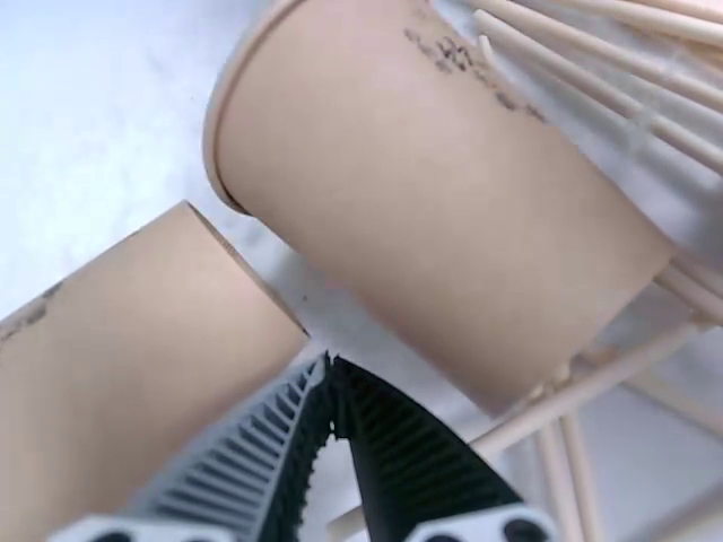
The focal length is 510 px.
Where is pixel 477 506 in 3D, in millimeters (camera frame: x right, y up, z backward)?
(18, -36, -79)

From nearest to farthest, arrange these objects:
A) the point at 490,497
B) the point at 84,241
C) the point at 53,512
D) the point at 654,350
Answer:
the point at 490,497 < the point at 53,512 < the point at 654,350 < the point at 84,241

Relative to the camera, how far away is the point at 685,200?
0.138m

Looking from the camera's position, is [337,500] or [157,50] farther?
[157,50]

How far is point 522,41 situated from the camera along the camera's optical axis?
0.158 metres

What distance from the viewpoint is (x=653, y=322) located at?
134 millimetres

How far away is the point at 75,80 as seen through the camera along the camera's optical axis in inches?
7.86

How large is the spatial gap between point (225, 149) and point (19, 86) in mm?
157

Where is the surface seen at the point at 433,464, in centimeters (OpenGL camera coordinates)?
(1.2, -3.3, -8.8)

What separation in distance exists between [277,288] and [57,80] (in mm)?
131

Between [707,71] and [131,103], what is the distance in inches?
7.41

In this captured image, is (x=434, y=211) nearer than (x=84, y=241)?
Yes

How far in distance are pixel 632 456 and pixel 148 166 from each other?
17.4 cm

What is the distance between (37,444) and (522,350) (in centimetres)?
9.7

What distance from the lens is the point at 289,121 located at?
0.099m

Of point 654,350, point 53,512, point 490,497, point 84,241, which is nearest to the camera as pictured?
point 490,497

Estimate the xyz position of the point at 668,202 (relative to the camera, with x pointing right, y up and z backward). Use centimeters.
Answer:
(8.3, 1.9, -13.9)

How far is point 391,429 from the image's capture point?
9.8 cm

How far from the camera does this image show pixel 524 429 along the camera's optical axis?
12.5cm

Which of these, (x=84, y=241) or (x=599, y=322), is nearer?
(x=599, y=322)

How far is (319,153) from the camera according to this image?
0.098 m

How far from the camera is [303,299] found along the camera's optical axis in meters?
0.157
